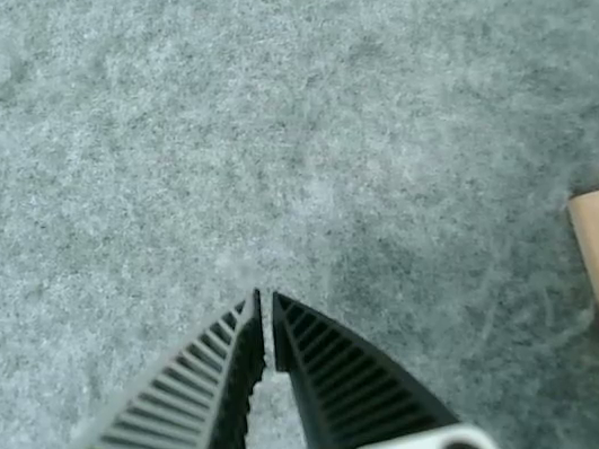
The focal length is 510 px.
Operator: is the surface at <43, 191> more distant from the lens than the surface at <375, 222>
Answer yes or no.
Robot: yes
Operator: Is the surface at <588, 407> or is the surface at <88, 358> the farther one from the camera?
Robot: the surface at <88, 358>
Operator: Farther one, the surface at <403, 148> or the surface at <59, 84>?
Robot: the surface at <59, 84>
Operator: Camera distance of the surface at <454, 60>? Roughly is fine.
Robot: ~6 inches
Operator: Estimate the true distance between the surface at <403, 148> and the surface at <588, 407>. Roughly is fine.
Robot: ~4 inches
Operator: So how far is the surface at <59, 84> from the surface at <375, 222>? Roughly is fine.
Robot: ~5 inches
